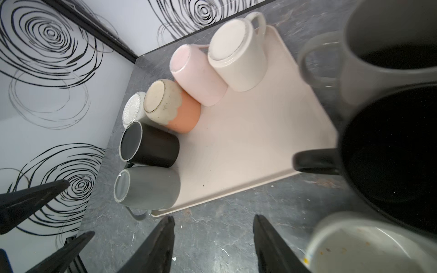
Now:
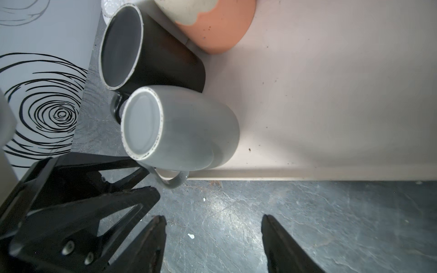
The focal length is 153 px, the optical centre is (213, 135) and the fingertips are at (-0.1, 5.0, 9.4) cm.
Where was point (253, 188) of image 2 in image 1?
[207, 210]
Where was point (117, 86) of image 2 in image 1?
[128, 159]
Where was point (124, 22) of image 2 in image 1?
[133, 130]
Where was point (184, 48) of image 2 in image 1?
[166, 134]
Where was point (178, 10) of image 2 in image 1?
[159, 121]
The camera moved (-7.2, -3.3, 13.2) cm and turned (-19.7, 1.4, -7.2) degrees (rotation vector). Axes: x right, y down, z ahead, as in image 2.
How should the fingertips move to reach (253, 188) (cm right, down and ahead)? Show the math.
Match in image 1: (207, 210)
Lens distortion: small
Corrected for the turn = (207, 210) rotated by (19.7, -1.4, 7.2) degrees = (199, 151)
Parallax in x = 199 - 253 = -54 px
Pixels from centre = 199 - 213 = -14 px
Depth = (focal length * move right - pixels from centre * move ahead) / parallax = (153 * (-7.2) - (-14) * 13.2) / (-54) = (-1101.6 - (-184.8)) / (-54) = -916.8 / (-54) = 17.0 cm
Right of the camera ≈ 4.4 cm
Down from the camera ≈ 5.5 cm
From the fingertips = (right, down, depth) - fingertips = (4.4, 5.5, 17.0) - (-0.1, 5.0, 9.4) = (4.5, 0.5, 7.6) cm
Would the fingertips close on that exact spot? no
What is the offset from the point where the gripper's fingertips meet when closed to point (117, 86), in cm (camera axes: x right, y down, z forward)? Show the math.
Match in image 1: (128, 159)
Lens distortion: small
Corrected for the turn = (128, 159) rotated by (19.7, -1.4, 7.2) degrees = (122, 94)
Parallax in y = 94 - 86 = 8 px, too small to triangulate
Estimated depth ≈ 14.7 cm
Right of the camera ≈ -9.2 cm
Down from the camera ≈ -4.4 cm
From the fingertips = (right, down, depth) - fingertips = (-9.2, -4.4, 14.7) - (-0.1, 5.0, 9.4) = (-9.1, -9.4, 5.3) cm
Would the fingertips close on that exact spot? no
